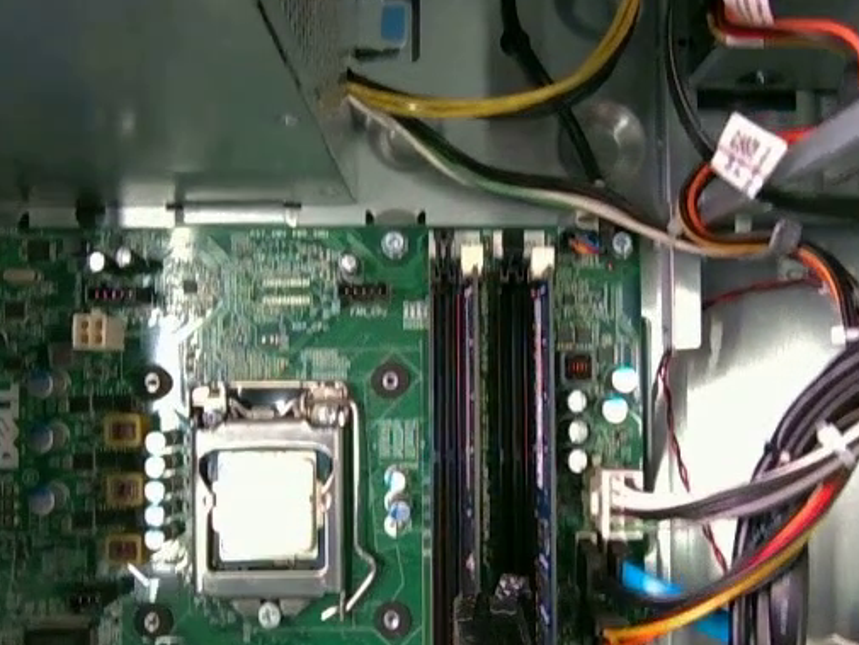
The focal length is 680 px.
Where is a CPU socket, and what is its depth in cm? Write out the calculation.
Position in the image: (269, 446)
Endpoints: (274, 382), (274, 598)
Apparent size = 598 - 382 = 216 px
Real size ~ 6.7 cm
Depth = focal length * real size / apparent size = 680 * 6.7 / 216 = 21.1 cm
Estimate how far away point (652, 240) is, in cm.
22.3
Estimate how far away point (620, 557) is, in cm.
19.4
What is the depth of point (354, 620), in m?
0.212
